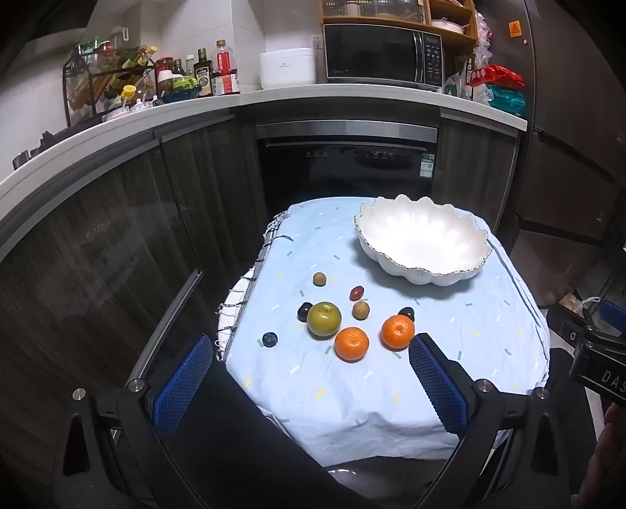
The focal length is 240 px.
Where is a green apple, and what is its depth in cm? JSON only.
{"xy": [324, 315], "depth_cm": 31.4}
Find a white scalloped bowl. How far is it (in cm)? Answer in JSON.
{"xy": [420, 241], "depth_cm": 49.3}
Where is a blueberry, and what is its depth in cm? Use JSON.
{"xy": [270, 338], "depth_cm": 32.2}
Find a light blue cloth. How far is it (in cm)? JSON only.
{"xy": [342, 410], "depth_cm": 24.6}
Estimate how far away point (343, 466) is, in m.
0.232
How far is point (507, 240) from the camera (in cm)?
67.9
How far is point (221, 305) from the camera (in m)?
0.396
